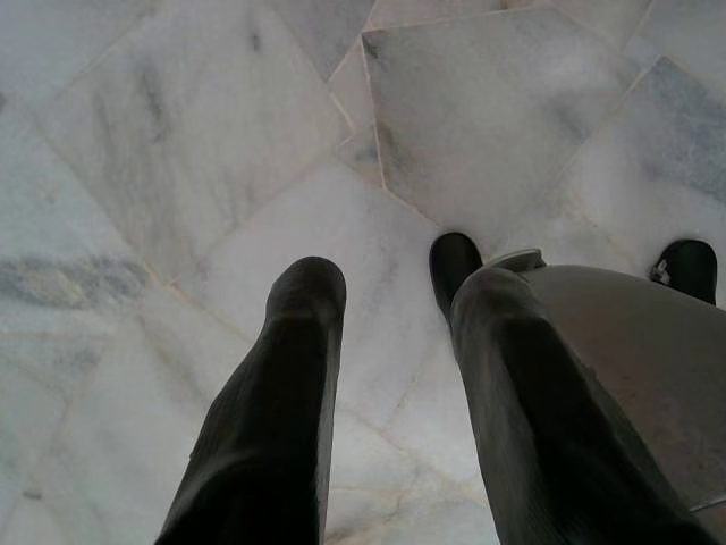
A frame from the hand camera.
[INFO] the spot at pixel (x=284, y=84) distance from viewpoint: 62.9 centimeters
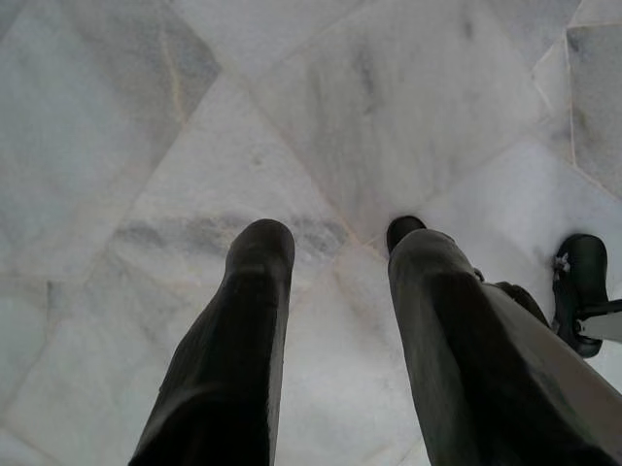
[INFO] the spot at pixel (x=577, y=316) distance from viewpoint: 58.8 centimeters
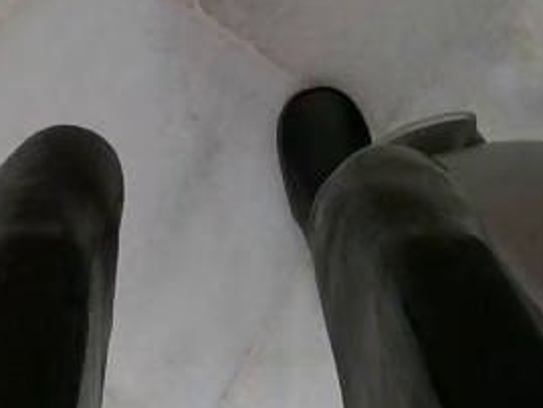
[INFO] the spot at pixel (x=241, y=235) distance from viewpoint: 65.3 centimeters
